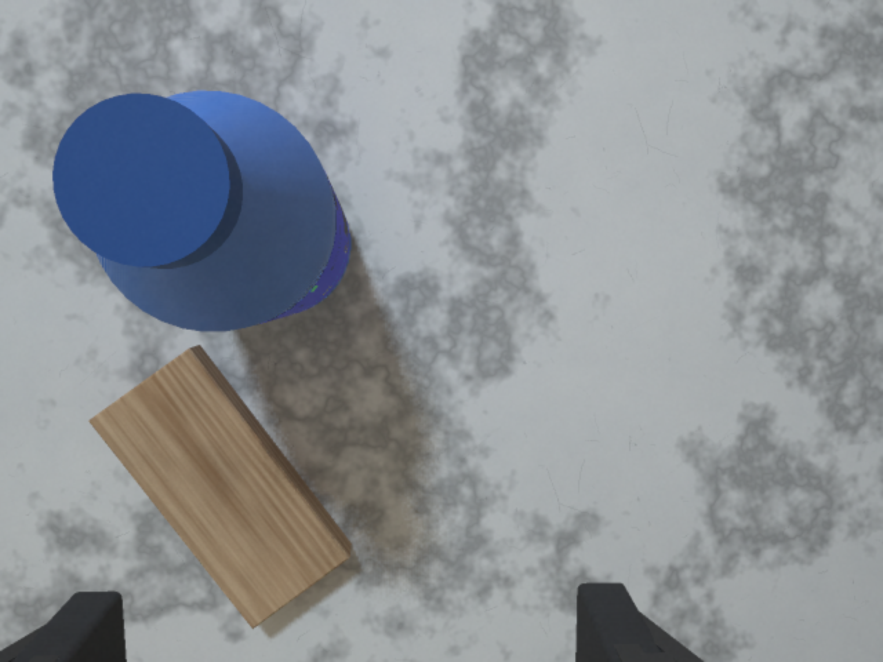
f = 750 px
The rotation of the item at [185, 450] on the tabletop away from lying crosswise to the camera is 54 deg.
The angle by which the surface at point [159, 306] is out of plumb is 25 deg.
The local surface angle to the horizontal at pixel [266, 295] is 65 deg.
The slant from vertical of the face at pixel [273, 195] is 25 deg.
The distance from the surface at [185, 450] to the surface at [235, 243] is 6.3 inches.
